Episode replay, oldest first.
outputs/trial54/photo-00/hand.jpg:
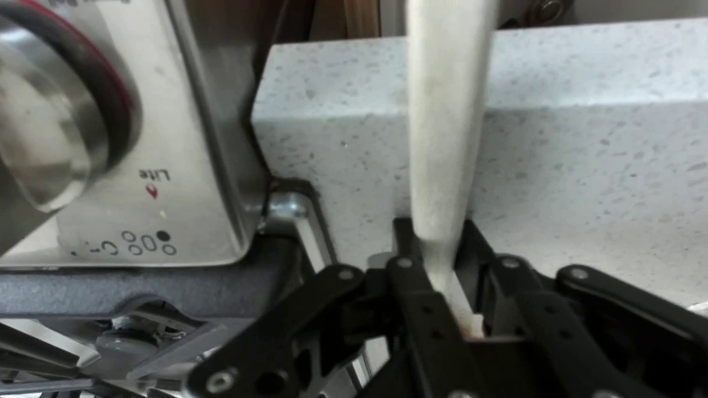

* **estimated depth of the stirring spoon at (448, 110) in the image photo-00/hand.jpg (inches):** 4.1
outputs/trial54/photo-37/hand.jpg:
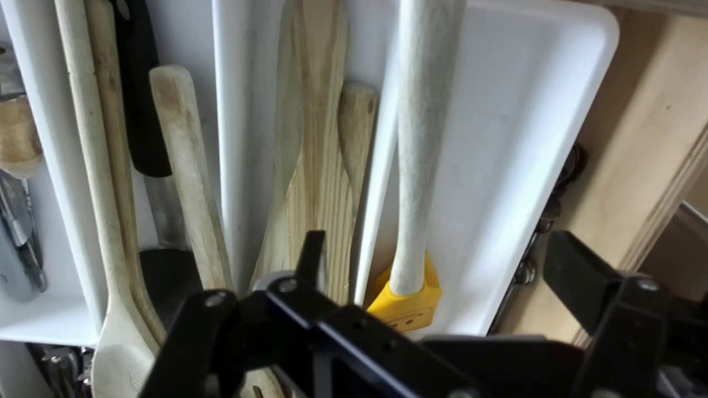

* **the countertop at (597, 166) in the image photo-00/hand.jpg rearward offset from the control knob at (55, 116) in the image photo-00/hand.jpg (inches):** 1.7
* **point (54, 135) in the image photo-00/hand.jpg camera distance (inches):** 3.7
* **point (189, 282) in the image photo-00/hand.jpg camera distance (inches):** 5.7
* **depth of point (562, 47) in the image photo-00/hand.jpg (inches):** 5.1
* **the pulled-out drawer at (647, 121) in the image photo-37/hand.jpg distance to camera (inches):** 8.1
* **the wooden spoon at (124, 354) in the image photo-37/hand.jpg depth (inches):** 10.5
